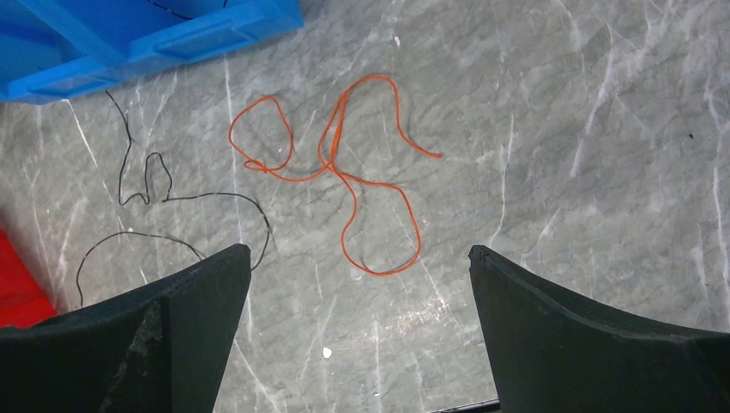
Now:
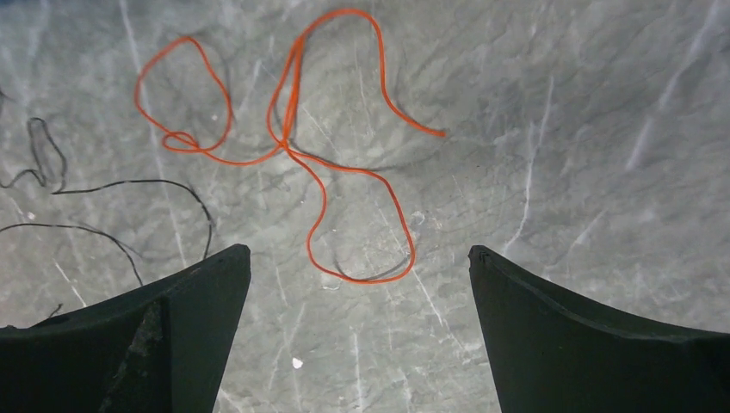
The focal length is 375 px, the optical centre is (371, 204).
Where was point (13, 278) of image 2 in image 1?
[103, 284]
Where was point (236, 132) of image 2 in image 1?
[294, 160]
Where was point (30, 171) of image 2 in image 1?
[139, 194]
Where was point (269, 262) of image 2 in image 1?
[310, 261]
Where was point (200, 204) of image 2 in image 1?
[262, 215]
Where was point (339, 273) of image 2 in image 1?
[364, 267]
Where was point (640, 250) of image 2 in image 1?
[590, 238]
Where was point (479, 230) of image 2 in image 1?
[470, 227]
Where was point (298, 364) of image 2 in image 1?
[327, 353]
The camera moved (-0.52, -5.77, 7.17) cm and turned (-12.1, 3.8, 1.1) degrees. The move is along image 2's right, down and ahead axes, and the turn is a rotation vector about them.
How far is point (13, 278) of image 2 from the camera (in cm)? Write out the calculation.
Match in image 1: (103, 284)
Lens distortion: small
Without the rotation = (103, 284) rotated by (12.1, -3.8, -1.1) degrees = (72, 211)
Disparity in y = 211 - 278 = -67 px
Pixels from centre = 211 - 204 = 7 px
Depth = (focal length * move down - pixels from centre * move ahead) / disparity = (375 * (-5.77) - 7 * 7.17) / (-67) = (-2163.75 - 50.19) / (-67) = -2213.94 / (-67) = 33.0 cm
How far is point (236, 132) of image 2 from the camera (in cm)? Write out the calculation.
Match in image 1: (294, 160)
Lens distortion: small
Without the rotation = (294, 160) rotated by (12.1, -3.8, -1.1) degrees = (261, 77)
Disparity in y = 77 - 132 = -55 px
Pixels from centre = 77 - 204 = -127 px
Depth = (focal length * move down - pixels from centre * move ahead) / disparity = (375 * (-5.77) - (-127) * 7.17) / (-55) = (-2163.75 - (-910.59)) / (-55) = -1253.16 / (-55) = 22.8 cm
